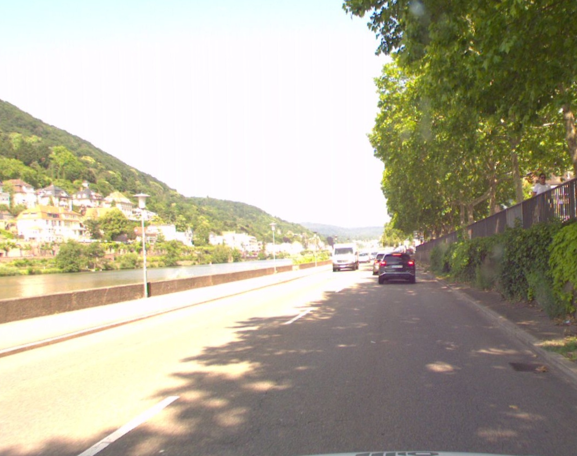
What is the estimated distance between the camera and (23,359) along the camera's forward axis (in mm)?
9739

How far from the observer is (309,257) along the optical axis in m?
66.9

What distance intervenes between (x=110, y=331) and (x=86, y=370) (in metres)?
5.05

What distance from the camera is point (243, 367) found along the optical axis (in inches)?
279

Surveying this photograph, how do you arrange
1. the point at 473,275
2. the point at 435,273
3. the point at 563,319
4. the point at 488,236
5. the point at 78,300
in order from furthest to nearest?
the point at 435,273
the point at 473,275
the point at 488,236
the point at 78,300
the point at 563,319

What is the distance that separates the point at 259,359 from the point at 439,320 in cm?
494

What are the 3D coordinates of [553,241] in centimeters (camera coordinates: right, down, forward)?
(524, 25, 947)

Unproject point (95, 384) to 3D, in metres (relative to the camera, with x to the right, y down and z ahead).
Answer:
(-2.30, 1.93, 6.96)

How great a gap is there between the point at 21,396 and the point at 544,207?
1049 cm

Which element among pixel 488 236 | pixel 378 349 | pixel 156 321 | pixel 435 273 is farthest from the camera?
pixel 435 273

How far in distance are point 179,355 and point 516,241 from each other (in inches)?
297

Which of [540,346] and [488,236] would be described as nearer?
[540,346]

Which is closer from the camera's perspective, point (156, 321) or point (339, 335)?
point (339, 335)

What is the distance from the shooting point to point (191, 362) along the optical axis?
7.79 metres

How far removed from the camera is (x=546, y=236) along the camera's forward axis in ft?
32.3

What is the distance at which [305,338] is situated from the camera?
9.38m

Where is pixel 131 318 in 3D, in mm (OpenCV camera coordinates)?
(-3917, 2390, 14665)

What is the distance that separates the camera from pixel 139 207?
71.2 ft

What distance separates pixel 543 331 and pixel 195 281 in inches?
814

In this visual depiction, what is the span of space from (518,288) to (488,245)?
3631mm

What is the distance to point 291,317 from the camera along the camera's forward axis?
1270 cm

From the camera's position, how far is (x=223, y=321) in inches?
502

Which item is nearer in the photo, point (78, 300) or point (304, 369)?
point (304, 369)
